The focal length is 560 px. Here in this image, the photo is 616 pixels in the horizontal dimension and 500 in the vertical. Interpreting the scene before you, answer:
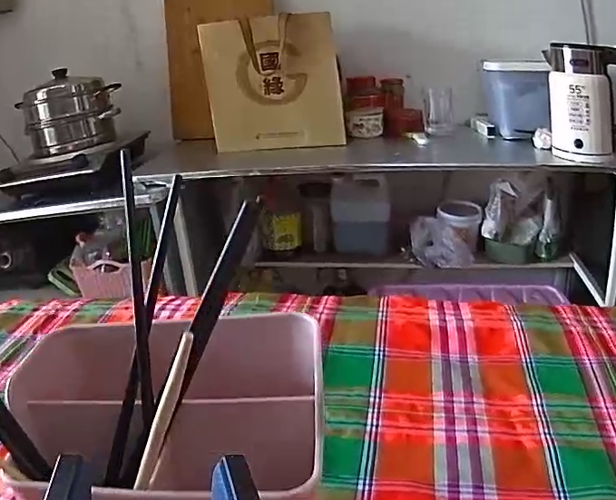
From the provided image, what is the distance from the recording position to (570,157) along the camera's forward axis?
3.485 feet

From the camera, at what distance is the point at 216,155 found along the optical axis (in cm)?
129.2

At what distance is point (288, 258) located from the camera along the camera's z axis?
1.532m

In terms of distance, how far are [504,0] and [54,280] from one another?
1.425 meters

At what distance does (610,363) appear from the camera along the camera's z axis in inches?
17.60

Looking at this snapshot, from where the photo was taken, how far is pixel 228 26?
120.3cm

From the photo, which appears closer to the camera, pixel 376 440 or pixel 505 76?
pixel 376 440

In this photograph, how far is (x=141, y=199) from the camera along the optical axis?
115.9cm

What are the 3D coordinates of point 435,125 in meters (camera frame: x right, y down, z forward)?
(0.338, -0.320, 1.397)

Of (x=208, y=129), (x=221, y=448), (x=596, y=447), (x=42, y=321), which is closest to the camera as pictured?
(x=221, y=448)

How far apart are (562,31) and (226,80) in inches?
37.17

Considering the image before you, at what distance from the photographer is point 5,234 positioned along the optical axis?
138.7 centimetres

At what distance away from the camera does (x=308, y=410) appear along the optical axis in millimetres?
241

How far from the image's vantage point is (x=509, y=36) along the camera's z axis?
1.390m

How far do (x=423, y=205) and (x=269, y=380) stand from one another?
132.7 cm

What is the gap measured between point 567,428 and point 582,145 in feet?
2.745

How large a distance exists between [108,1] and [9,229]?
742 mm

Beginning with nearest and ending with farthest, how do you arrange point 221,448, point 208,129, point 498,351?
point 221,448 < point 498,351 < point 208,129

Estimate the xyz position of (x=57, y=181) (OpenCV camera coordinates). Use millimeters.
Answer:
(-569, -173, 1200)

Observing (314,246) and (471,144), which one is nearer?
(471,144)

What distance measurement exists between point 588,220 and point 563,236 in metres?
0.090

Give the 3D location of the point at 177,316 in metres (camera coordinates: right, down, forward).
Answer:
(-0.136, 0.069, 0.568)

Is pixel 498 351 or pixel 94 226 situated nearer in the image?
pixel 498 351
